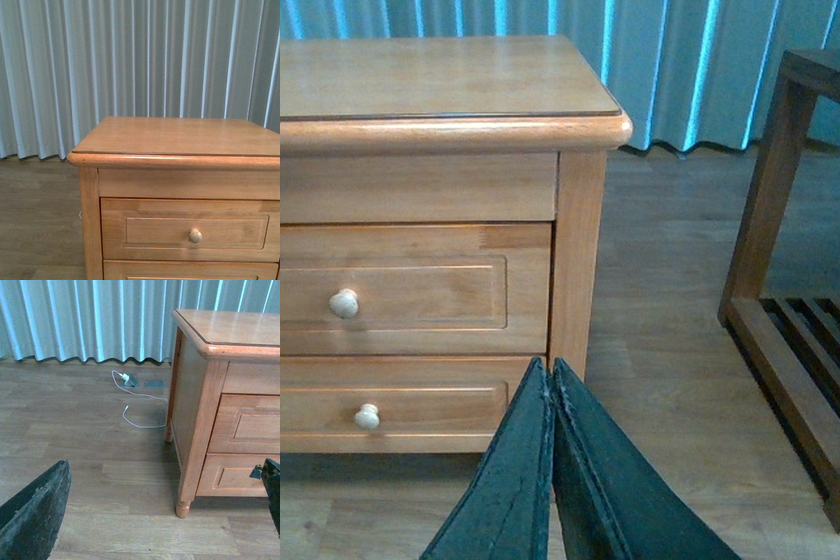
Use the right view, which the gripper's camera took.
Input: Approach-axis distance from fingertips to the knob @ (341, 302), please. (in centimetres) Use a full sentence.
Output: The fingertips would draw even with the knob @ (341, 302) after a forward move of 29.5 centimetres.
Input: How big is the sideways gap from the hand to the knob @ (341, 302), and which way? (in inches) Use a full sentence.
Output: Measured left/right from the fingertips, the knob @ (341, 302) sits 5.5 inches to the left.
